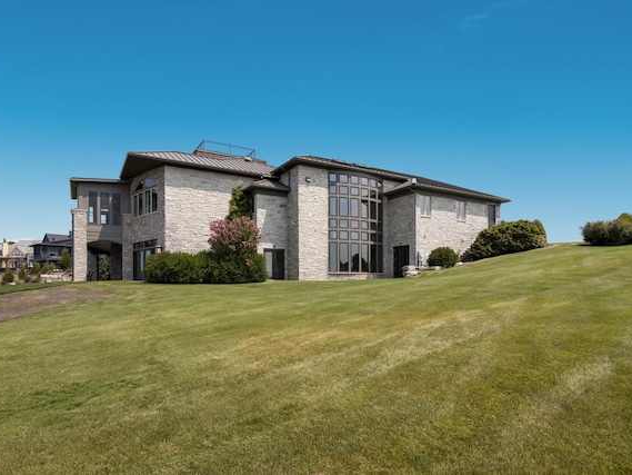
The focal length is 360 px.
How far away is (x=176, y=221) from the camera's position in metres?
25.2

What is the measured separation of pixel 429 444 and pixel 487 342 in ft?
9.99

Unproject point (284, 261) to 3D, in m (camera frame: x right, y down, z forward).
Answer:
(-2.39, 1.86, 27.19)

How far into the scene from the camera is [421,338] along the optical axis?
621cm

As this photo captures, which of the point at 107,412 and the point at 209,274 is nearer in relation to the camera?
the point at 107,412

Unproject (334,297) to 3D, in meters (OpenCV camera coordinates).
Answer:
(0.63, 2.05, 12.27)

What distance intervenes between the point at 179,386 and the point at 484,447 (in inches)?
147

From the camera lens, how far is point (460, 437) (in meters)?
3.27

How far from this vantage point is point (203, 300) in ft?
43.1

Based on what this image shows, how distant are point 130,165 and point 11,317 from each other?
17.8 metres

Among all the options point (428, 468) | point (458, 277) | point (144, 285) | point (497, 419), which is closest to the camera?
point (428, 468)

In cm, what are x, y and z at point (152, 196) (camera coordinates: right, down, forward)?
(-1244, -312, 2696)

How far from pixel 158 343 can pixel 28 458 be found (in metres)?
3.98

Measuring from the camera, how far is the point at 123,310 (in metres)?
11.9

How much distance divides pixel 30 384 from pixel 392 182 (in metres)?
28.6

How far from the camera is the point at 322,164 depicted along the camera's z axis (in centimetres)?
2618

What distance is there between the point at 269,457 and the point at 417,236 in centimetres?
2610

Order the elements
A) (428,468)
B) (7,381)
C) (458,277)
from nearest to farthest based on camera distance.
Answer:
(428,468) < (7,381) < (458,277)

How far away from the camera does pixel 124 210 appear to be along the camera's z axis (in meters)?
30.3

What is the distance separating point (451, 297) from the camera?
10.3 m

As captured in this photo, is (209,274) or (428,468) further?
(209,274)

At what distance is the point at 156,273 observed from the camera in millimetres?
22341

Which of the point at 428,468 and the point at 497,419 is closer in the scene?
the point at 428,468
